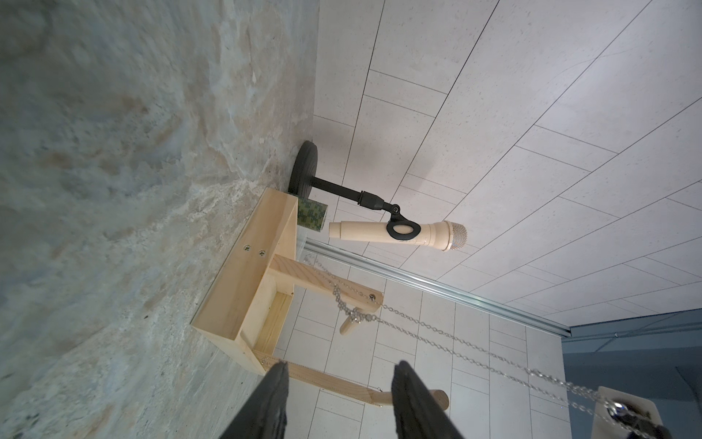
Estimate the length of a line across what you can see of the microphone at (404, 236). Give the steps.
Real size ≈ 22.5 cm
Endpoints: (329, 236), (467, 236)
Size in pixels = 467 - 329 = 138 px
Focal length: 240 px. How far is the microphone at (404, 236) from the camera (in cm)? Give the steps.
Distance from the camera = focal length * real size / size in pixels = 240 * 22.5 / 138 = 39.1 cm
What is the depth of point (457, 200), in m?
0.52
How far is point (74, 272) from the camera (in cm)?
9.3
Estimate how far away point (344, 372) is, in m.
0.69
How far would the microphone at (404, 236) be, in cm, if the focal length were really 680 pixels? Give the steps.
Distance from the camera = focal length * real size / size in pixels = 680 * 22.5 / 138 = 110.9 cm
